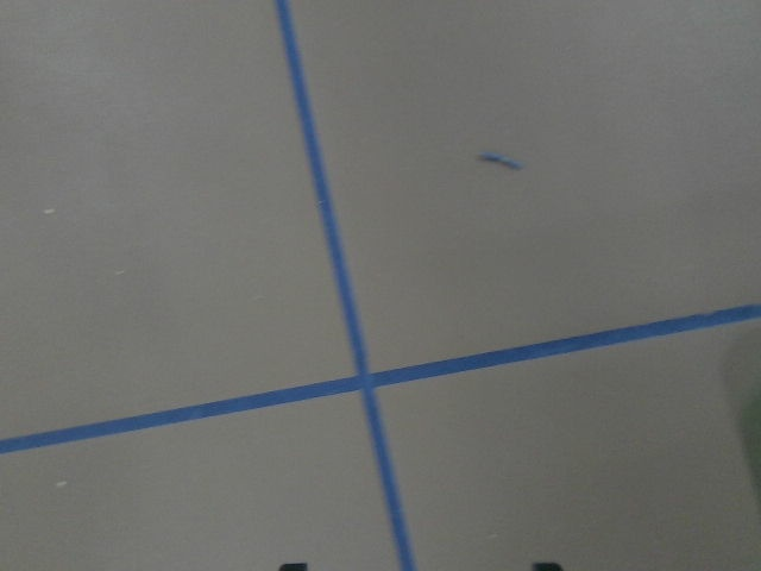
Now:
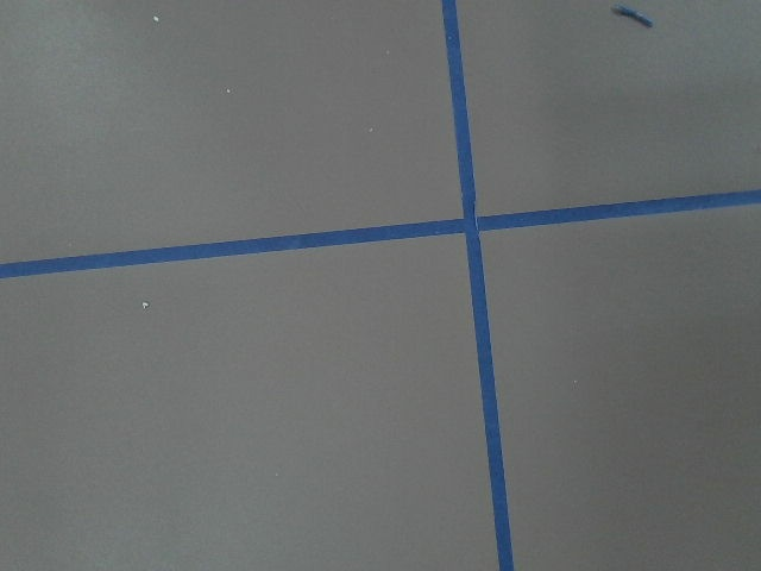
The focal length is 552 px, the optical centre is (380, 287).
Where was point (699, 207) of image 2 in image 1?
[590, 341]
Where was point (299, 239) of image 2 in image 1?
[200, 411]
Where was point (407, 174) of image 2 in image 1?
[297, 337]
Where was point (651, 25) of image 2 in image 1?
[517, 168]
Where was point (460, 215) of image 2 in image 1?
[354, 373]
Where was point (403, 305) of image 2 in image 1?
[306, 467]
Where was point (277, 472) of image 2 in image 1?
out of view
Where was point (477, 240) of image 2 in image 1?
[373, 395]
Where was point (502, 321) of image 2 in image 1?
[404, 475]
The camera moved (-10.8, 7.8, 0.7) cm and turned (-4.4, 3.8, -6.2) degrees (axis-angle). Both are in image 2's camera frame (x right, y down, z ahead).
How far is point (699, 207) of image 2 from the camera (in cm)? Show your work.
Match in image 1: (590, 341)
Lens distortion: small
With the camera's turn undone = (590, 341) rotated by (4.4, -3.8, 6.2) degrees = (543, 318)
Parallax in x = 543 - 699 = -156 px
Pixels from centre = 543 - 380 = 163 px
Depth = (focal length * move right - pixels from centre * move ahead) / parallax = (552 * (-10.8) - 163 * 0.7) / (-156) = (-5961.6 - 114.1) / (-156) = -6075.7 / (-156) = 38.9 cm
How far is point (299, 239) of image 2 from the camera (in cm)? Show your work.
Match in image 1: (200, 411)
Lens distortion: small
With the camera's turn undone = (200, 411) rotated by (4.4, -3.8, 6.2) degrees = (151, 347)
Parallax in x = 151 - 299 = -148 px
Pixels from centre = 151 - 380 = -229 px
Depth = (focal length * move right - pixels from centre * move ahead) / parallax = (552 * (-10.8) - (-229) * 0.7) / (-148) = (-5961.6 - (-160.3)) / (-148) = -5801.3 / (-148) = 39.2 cm
